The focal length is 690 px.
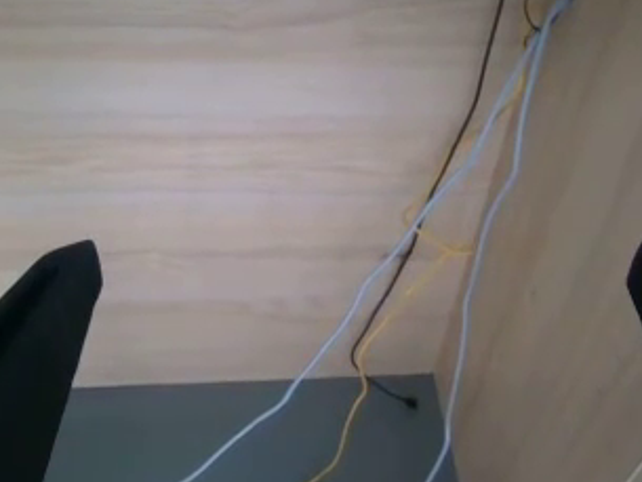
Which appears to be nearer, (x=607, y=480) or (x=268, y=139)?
(x=607, y=480)

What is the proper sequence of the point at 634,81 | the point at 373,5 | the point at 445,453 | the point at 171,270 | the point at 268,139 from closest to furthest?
the point at 634,81 → the point at 373,5 → the point at 268,139 → the point at 171,270 → the point at 445,453

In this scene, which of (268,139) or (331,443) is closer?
(268,139)

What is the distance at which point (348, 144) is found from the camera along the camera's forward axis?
38.05 inches

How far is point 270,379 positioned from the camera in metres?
1.28

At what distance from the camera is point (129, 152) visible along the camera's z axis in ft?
3.08

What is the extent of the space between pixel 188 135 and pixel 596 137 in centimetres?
49.9

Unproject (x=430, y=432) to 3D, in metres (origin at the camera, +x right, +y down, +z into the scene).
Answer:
(0.192, 0.341, 1.219)

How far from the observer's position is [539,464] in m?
0.87

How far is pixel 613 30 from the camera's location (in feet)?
2.37

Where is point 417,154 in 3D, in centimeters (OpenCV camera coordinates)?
(13.4, -11.5, 99.0)

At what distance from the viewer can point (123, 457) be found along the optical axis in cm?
116.3

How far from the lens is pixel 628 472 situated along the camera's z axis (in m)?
0.68

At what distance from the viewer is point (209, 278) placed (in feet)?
3.62

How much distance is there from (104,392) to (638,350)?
91.5 cm

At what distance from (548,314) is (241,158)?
446mm

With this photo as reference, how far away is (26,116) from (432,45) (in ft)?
1.68

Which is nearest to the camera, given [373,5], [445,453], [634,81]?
[634,81]

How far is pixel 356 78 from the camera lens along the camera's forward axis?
0.91 m

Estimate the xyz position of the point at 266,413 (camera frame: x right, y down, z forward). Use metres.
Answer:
(-0.096, 0.310, 1.228)

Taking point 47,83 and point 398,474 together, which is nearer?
point 47,83

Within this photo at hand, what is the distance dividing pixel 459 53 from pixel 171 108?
0.37 m

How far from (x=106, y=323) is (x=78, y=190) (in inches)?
10.57
